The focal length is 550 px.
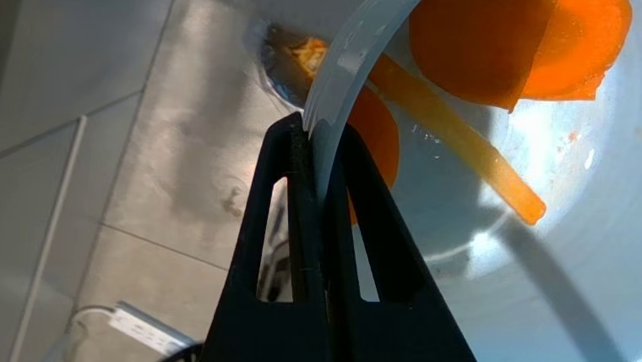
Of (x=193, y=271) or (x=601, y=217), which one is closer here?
(x=601, y=217)

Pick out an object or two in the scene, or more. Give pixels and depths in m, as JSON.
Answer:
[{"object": "scraps", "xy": [508, 28], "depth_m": 0.132}]

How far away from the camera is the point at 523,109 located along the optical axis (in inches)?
6.83

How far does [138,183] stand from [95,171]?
280 millimetres

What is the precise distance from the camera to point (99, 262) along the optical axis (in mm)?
1301

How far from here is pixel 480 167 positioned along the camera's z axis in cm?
17.3

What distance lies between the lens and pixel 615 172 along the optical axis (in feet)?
0.58

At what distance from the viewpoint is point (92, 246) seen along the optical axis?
1190 millimetres

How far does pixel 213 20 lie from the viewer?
3.769 ft

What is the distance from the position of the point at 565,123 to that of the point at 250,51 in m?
0.81

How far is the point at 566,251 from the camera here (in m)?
0.18

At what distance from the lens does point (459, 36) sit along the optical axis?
0.449 ft

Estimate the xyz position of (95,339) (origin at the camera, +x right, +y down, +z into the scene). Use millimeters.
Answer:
(-575, 403, 1362)

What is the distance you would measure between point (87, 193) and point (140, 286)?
424mm

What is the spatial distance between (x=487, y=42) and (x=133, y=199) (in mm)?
1223

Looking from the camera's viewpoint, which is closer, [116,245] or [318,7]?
[318,7]

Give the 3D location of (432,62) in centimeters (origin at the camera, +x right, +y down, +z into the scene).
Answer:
(2.8, -3.0, 14.2)

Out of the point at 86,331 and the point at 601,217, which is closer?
the point at 601,217
